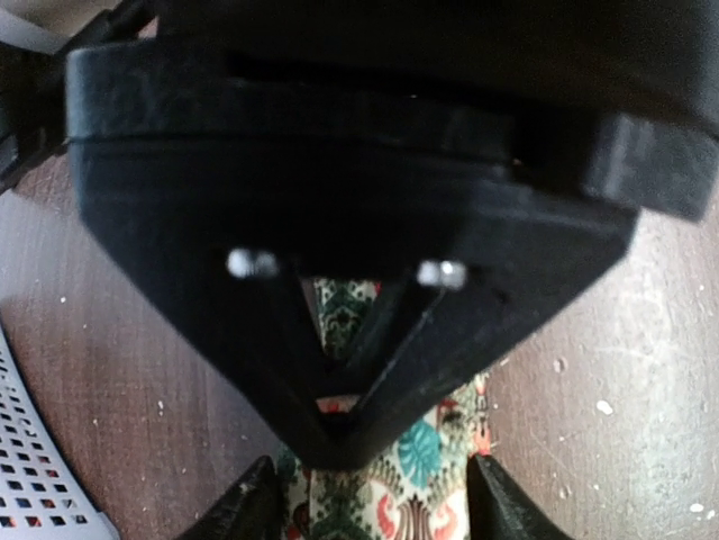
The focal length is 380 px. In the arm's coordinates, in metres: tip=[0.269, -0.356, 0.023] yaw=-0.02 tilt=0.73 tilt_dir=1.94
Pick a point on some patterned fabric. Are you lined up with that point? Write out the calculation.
Patterned fabric: at (408, 495)
Going straight down, the gripper lands at: (373, 474)
Error right in the picture: about 0.013 m
Error up in the picture: about -0.001 m
Picture right, in the arm's axes = (cos(yaw), sin(yaw)) = (cos(-0.02), sin(-0.02)) = (1.000, -0.020)
Picture up, in the arm's axes = (-sin(yaw), cos(yaw)) = (0.020, 1.000)
Move = error right * picture right + error up * picture up = 0.013 * (1.000, -0.020) + (-0.001) * (0.020, 1.000) = (0.013, -0.001) m
Target = tip + move = (0.269, -0.356) + (0.013, -0.001) = (0.282, -0.357) m
Length of the move = sqrt(0.013^2 + (-0.001)^2) = 0.013 m
Lined up (within 0.02 m)? 0.013 < 0.02, so yes
